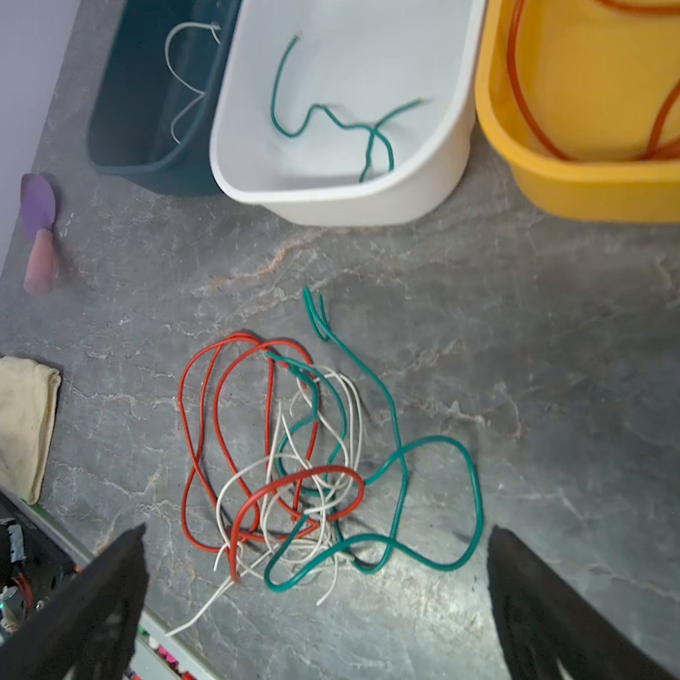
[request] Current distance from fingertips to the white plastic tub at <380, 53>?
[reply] roughly 30.2 centimeters
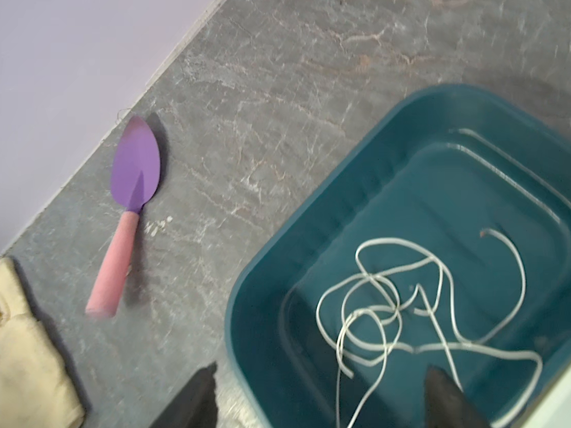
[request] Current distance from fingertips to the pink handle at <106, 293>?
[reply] roughly 31.1 centimeters
